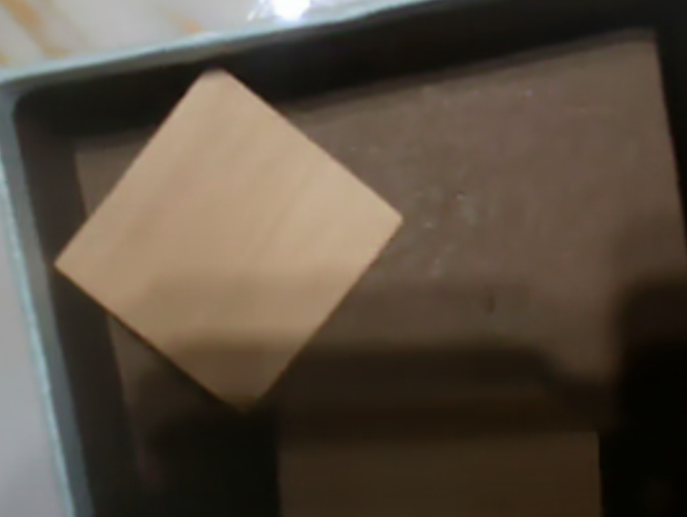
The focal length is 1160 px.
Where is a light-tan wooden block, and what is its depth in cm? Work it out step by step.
Position in the image: (231, 239)
Edges: (147, 342), (309, 140)
Size in the image = sqrt((309 - 147)^2 + (342 - 140)^2) = 259 px
Real size ≈ 5.0 cm
Depth = focal length * real size / size in the image = 1160 * 5.0 / 259 = 22.4 cm
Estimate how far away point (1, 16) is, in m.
0.272
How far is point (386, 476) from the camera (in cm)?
21.8
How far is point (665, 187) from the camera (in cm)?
27.4
